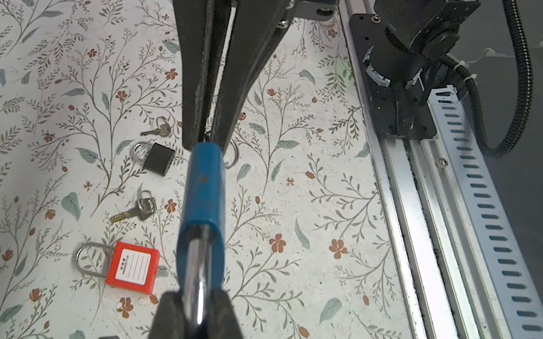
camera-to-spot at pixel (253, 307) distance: 374mm.
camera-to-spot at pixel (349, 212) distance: 432mm.
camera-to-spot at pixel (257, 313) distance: 373mm.
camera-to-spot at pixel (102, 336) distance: 336mm.
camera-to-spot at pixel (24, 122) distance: 399mm.
